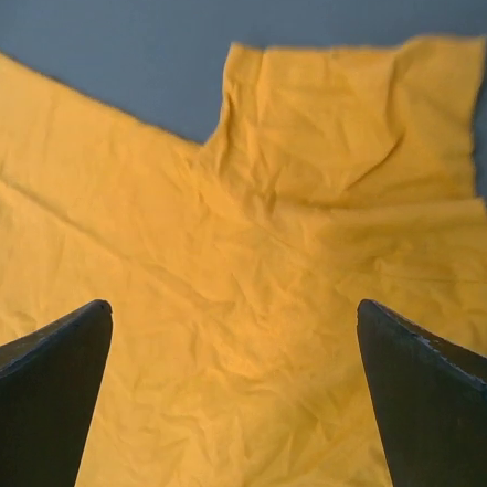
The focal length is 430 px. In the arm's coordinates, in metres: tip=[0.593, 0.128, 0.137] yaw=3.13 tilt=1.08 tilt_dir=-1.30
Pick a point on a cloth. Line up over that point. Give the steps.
Cloth: pixel (235, 249)
Where the gripper would land: (326, 312)
Error right in the image ≈ -0.059 m
Error up in the image ≈ 0.041 m
Image right, in the arm's axes = (cos(yaw), sin(yaw)) = (cos(3.13), sin(3.13)) = (-1.000, 0.012)
Image up, in the arm's axes = (-sin(yaw), cos(yaw)) = (-0.012, -1.000)
Move = error right × image right + error up × image up = -0.059 × (-1.000, 0.012) + 0.041 × (-0.012, -1.000) = (0.059, -0.042) m
Target = tip + move = (0.593, 0.128) + (0.059, -0.042) = (0.652, 0.086) m
Length of the move = √(0.059² + (-0.042)²) = 0.072 m
Already lined up (within 0.02 m)? 0.072 ≥ 0.02, so no
